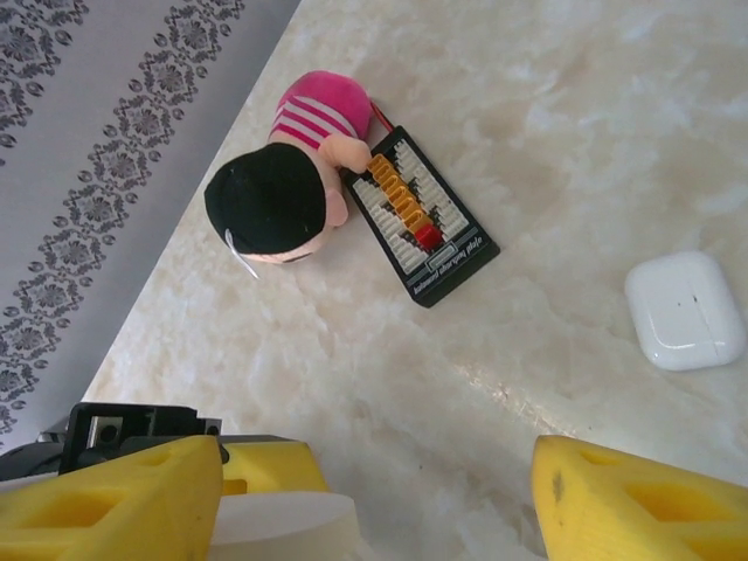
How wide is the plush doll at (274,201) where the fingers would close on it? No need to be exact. 9 cm.
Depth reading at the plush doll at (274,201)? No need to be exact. 34 cm.
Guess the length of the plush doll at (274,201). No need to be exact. 17 cm.
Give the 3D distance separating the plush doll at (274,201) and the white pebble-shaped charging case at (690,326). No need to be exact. 27 cm.
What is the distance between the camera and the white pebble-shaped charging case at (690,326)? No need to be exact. 22 cm.
